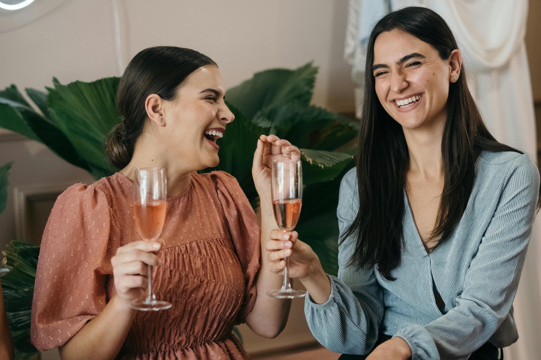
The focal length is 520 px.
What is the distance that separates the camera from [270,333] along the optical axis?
1589 millimetres

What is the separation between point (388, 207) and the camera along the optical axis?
5.22 feet

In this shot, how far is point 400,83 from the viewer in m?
1.51

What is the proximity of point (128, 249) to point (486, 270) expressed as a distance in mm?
900

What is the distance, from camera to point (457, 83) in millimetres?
1590

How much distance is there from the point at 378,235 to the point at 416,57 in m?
0.53

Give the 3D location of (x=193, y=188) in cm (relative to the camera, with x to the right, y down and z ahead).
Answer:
(-24, 3, 163)

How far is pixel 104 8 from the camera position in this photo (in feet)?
8.42

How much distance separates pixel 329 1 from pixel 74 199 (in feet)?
7.48

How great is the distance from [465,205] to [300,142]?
1074 millimetres

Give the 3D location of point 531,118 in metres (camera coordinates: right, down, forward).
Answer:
(1.26, -0.30, 2.51)

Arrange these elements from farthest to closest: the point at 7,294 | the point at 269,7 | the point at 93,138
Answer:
the point at 269,7 > the point at 93,138 > the point at 7,294

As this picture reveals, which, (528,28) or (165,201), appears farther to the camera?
(528,28)

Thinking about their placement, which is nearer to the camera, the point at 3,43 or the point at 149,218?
the point at 149,218

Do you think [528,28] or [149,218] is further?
[528,28]

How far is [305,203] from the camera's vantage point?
2424 millimetres

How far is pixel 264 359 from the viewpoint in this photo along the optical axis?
306 cm

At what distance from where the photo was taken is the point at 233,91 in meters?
2.56

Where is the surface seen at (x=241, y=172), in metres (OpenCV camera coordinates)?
(-0.12, -0.03, 2.19)

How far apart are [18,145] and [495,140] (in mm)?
2063

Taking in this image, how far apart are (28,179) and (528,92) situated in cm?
241

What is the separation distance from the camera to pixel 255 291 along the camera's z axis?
1573 mm

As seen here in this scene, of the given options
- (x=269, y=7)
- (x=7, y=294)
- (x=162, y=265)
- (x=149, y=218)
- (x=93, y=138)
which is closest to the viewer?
(x=149, y=218)
